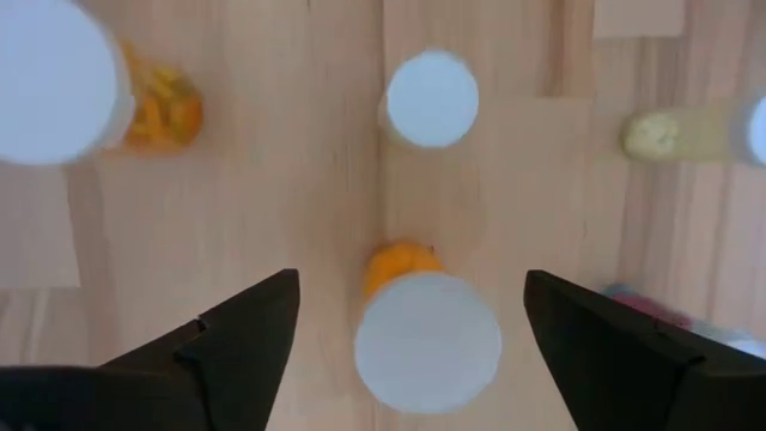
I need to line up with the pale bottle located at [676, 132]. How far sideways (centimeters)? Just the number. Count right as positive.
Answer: 10.8
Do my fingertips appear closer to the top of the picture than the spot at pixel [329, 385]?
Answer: yes
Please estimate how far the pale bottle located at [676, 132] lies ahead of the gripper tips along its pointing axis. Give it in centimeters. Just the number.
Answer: 6.1
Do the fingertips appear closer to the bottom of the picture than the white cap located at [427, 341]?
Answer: no
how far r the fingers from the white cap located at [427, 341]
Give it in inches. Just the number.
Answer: 0.7
